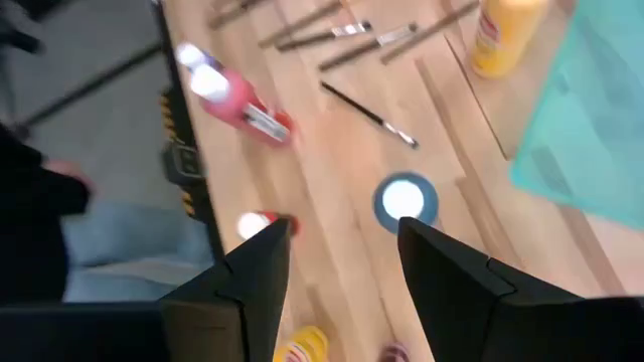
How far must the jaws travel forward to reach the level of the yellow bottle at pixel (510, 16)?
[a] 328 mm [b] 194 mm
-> b
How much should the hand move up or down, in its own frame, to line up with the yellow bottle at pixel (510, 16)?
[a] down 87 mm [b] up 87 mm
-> b
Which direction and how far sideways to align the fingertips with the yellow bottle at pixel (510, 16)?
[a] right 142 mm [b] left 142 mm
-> a
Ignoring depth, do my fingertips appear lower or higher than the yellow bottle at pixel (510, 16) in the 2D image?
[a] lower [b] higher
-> a
